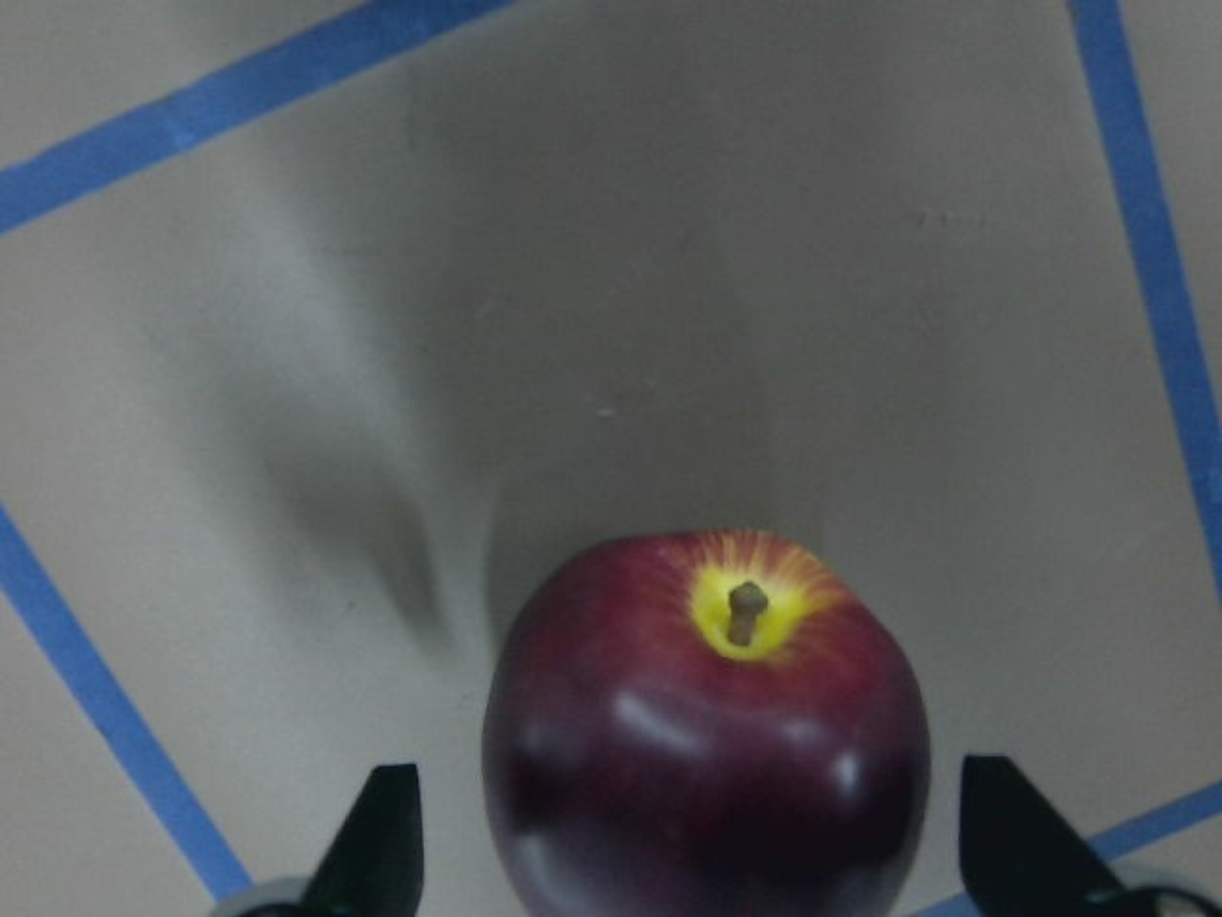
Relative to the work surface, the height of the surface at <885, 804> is 5.4 centimetres.
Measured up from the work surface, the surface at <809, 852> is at 5.9 centimetres.
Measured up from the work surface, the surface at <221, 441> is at 0.0 centimetres.
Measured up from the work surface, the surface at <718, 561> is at 2.5 centimetres.
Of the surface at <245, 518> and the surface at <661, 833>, the surface at <661, 833> is higher.
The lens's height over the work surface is 18.2 centimetres.
